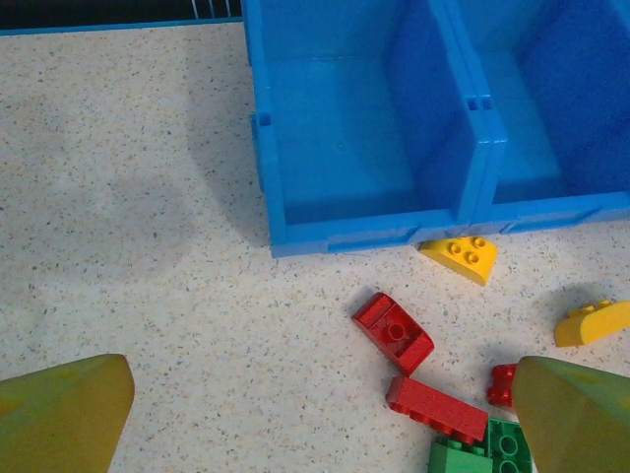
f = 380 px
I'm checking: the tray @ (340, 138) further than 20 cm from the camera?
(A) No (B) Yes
B
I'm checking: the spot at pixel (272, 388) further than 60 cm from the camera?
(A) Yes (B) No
B
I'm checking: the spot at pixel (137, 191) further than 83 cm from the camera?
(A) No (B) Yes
A
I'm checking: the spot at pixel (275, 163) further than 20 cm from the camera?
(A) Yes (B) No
A
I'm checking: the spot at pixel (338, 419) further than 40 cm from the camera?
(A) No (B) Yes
A
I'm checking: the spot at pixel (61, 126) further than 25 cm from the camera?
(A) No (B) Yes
B
